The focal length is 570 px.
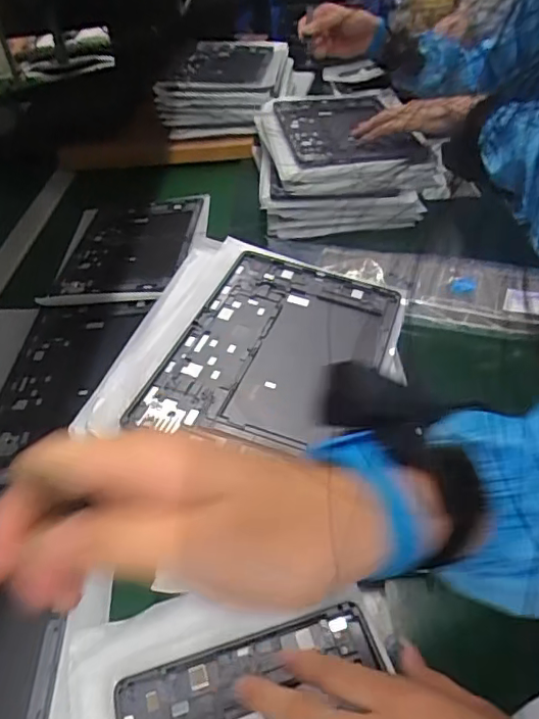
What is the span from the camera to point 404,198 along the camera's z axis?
0.686 metres

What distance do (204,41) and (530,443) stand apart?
773mm

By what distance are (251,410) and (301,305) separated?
134mm

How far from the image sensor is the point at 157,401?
1.444 feet

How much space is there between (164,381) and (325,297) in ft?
0.591

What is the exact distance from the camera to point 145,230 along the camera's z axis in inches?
29.87

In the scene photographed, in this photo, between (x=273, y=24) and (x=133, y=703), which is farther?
(x=273, y=24)

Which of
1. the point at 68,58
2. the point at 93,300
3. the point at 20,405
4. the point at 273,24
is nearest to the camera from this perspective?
the point at 20,405

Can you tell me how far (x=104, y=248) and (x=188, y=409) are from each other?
384mm

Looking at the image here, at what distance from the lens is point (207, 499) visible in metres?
0.199

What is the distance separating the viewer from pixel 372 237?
2.307 ft

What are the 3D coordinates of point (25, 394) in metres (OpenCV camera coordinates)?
(-0.251, 0.036, 0.586)

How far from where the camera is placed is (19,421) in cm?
56.4

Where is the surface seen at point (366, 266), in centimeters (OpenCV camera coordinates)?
(10.9, -10.4, 63.8)

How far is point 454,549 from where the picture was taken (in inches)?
9.54

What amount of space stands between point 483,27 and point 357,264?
1.474 feet

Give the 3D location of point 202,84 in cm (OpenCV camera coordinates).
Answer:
(-8.8, -36.2, 75.3)

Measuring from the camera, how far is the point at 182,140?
79.6cm

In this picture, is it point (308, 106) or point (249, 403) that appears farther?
point (308, 106)

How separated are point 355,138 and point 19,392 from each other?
0.471m

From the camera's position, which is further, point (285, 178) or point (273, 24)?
point (273, 24)

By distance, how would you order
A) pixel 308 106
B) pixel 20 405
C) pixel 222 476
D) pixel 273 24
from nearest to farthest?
1. pixel 222 476
2. pixel 20 405
3. pixel 308 106
4. pixel 273 24

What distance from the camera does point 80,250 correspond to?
2.430ft
